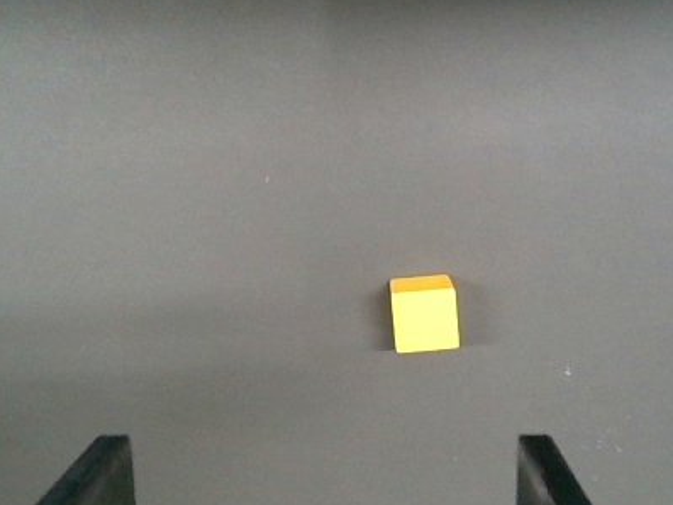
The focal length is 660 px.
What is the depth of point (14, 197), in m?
0.560
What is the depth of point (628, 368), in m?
0.571
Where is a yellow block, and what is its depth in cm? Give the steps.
Position in the image: (424, 300)
Opposite edges: (394, 316), (456, 311)
Size in pixels = √((456 - 394)² + (316 - 311)²) = 62 px
True size ≈ 4.9 cm
Distance from the camera = focal length · true size / size in pixels = 660 · 4.9 / 62 = 52.2 cm
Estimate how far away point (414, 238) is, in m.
0.558
